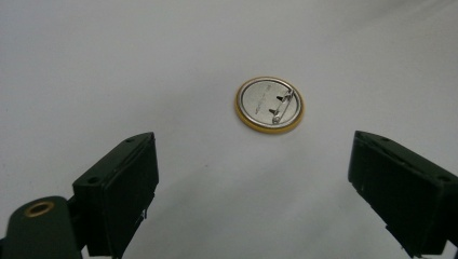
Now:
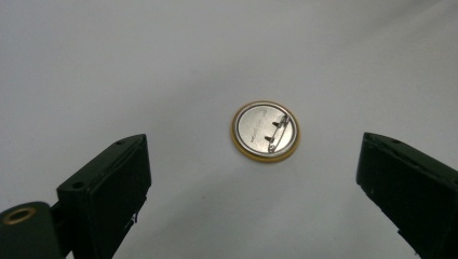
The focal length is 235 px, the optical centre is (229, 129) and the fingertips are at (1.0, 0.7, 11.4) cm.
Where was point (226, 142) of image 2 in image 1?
[229, 115]
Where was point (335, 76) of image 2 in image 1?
[337, 57]
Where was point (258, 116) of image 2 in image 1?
[262, 90]
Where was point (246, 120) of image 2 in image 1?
[250, 94]
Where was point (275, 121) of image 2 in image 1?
[280, 95]
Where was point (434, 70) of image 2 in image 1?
[434, 55]
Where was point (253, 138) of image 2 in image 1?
[257, 110]
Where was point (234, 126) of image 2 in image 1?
[239, 99]
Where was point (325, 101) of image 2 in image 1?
[328, 80]
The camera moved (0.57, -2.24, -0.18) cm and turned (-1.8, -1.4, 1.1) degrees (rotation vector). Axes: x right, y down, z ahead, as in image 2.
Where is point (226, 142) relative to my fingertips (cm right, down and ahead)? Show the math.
In image 1: (229, 115)
Lens distortion: small
With the camera's turn undone = (229, 115) rotated by (1.8, 1.4, -1.1) degrees = (234, 108)
Disparity in y = 108 - 142 = -34 px
Pixels from centre = 108 - 129 = -21 px
Depth = (focal length * move down - pixels from centre * move ahead) / disparity = (235 * (-2.24) - (-21) * (-0.18)) / (-34) = (-526.4 - 3.78) / (-34) = -530.18 / (-34) = 15.6 cm
Right of the camera = (x - centre x) * depth / focal length = (226 - 229) * 15.6 / 235 = -0.2 cm
Down from the camera = (y - centre y) * depth / focal length = (142 - 129) * 15.6 / 235 = 0.9 cm
From the fingertips = (right, down, depth) - fingertips = (-0.2, 0.9, 15.6) - (1.0, 0.7, 11.4) = (-1.2, 0.2, 4.2) cm
Between the fingers? no
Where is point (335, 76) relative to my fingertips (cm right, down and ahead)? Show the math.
In image 1: (337, 57)
Lens distortion: small
With the camera's turn undone = (337, 57) rotated by (1.8, 1.4, -1.1) degrees = (344, 46)
Disparity in y = 46 - 76 = -30 px
Pixels from centre = 46 - 129 = -83 px
Depth = (focal length * move down - pixels from centre * move ahead) / disparity = (235 * (-2.24) - (-83) * (-0.18)) / (-30) = (-526.4 - 14.94) / (-30) = -541.34 / (-30) = 18.0 cm
Right of the camera = (x - centre x) * depth / focal length = (335 - 229) * 18.0 / 235 = 8.1 cm
Down from the camera = (y - centre y) * depth / focal length = (76 - 129) * 18.0 / 235 = -4.1 cm
From the fingertips = (right, down, depth) - fingertips = (8.1, -4.1, 18.0) - (1.0, 0.7, 11.4) = (7.1, -4.8, 6.6) cm
Between the fingers? no
